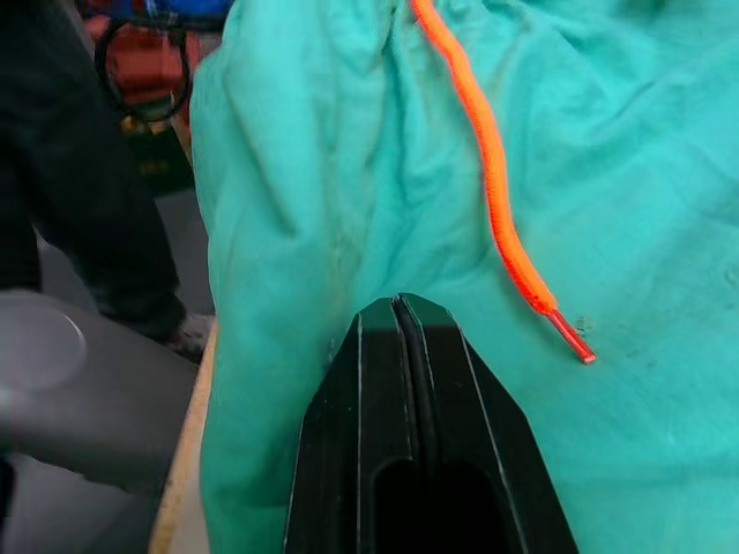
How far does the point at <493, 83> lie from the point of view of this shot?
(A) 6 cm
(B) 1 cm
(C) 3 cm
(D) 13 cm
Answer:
(D) 13 cm
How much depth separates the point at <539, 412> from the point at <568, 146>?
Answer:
3 cm
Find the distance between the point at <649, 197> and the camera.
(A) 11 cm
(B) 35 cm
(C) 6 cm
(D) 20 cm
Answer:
(A) 11 cm
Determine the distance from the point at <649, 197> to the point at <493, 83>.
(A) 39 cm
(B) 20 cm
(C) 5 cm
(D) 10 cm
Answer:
(C) 5 cm
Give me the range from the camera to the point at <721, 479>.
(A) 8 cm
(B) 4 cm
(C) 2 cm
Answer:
(A) 8 cm
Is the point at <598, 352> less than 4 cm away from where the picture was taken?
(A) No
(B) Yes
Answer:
(A) No
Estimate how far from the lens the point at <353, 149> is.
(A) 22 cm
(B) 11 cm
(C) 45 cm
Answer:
(B) 11 cm
